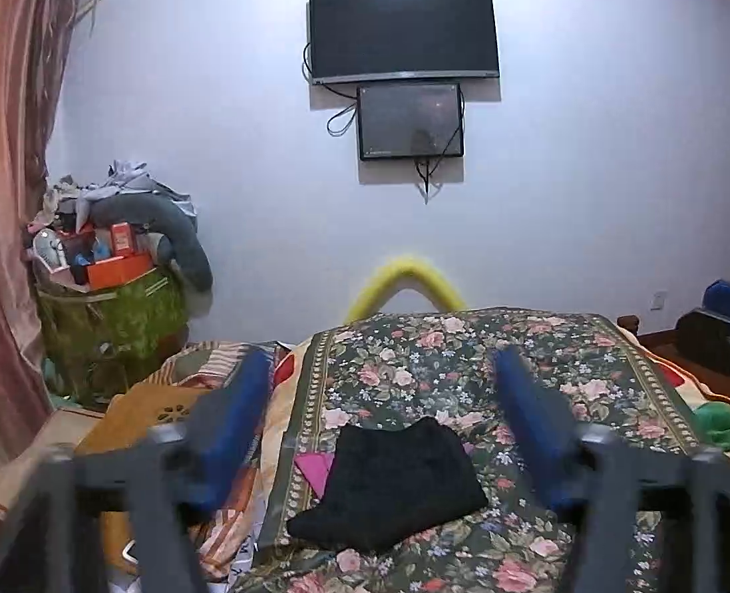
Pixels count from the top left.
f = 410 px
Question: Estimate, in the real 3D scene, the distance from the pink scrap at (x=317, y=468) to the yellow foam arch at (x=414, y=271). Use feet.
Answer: 3.7ft

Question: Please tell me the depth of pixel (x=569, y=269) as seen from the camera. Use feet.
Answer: 5.4ft

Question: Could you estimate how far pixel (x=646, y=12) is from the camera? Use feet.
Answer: 3.9ft

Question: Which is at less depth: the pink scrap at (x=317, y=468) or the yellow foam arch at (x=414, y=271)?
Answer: the pink scrap

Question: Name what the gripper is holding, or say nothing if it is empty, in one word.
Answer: Nothing

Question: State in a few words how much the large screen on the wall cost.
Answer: Can't tell from the photo.

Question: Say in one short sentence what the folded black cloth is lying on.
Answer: The black cloth is lying on a floral bedspread.

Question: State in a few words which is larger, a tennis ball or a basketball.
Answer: A basketball is larger.

